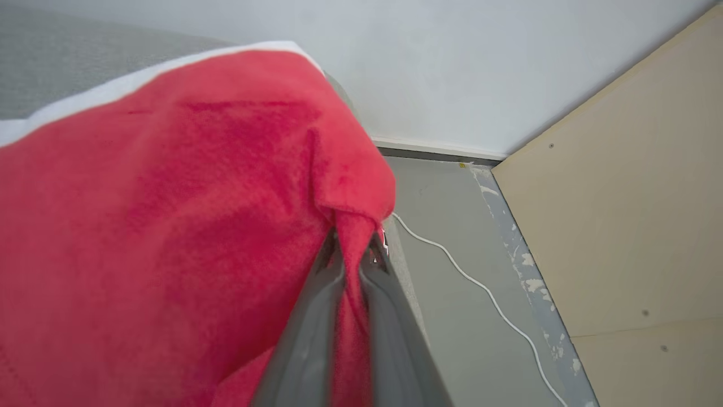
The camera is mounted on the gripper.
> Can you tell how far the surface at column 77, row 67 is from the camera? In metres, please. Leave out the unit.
0.214
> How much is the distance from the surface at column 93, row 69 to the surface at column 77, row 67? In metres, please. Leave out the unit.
0.011
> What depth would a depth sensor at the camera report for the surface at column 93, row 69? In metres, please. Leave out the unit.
0.220
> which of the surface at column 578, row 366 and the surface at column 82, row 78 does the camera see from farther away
surface at column 578, row 366
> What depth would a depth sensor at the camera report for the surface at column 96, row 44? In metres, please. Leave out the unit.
0.230
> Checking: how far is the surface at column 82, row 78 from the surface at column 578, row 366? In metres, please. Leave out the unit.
0.965
